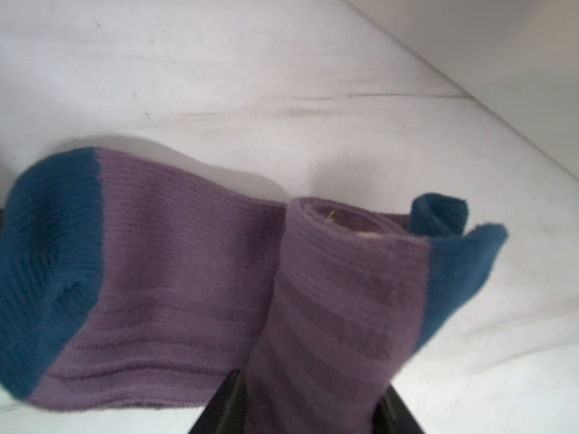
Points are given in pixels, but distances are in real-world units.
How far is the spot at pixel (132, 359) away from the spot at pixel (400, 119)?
It comes to 12.8cm.
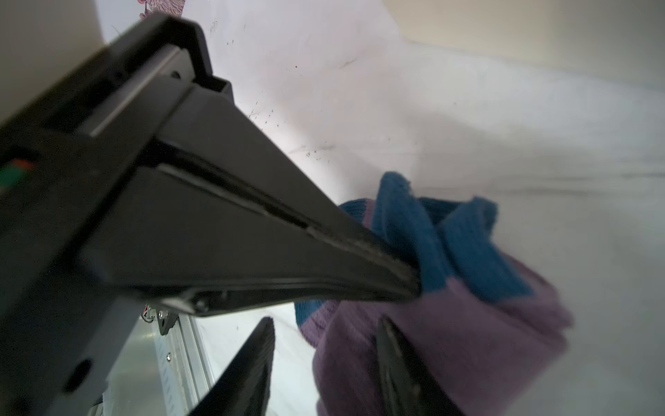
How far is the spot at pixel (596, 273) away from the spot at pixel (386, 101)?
It comes to 10.6cm.
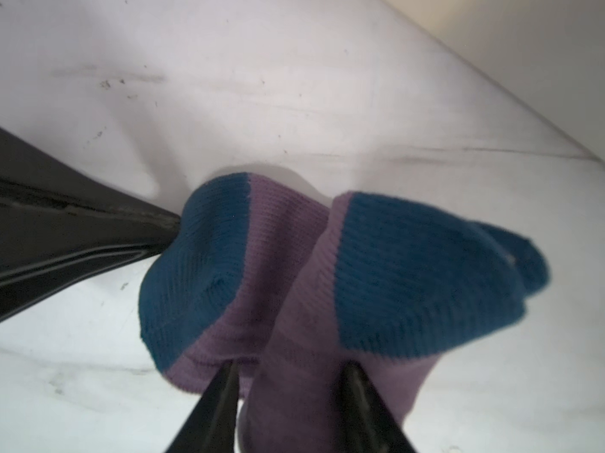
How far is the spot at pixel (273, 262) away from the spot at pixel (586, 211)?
It comes to 12.9cm.
